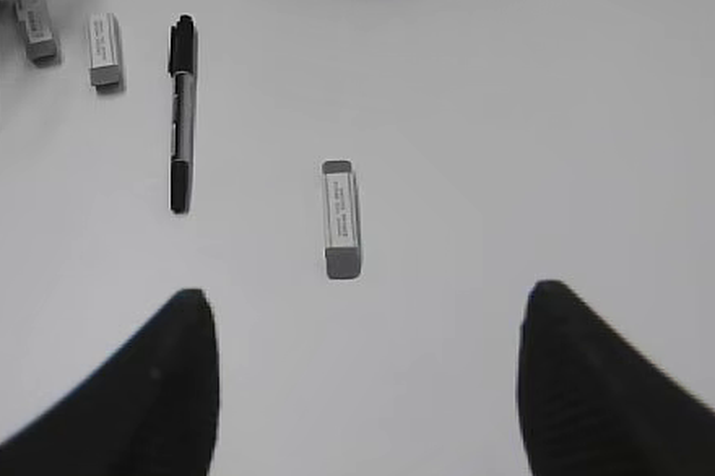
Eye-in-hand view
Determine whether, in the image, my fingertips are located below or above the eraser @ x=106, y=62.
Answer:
below
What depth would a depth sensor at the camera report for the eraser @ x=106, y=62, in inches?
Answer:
17.8 inches
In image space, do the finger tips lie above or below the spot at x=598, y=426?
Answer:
above
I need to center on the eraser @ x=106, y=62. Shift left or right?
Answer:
left
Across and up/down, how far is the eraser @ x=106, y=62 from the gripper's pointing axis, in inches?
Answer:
left: 5.7 inches / down: 2.1 inches
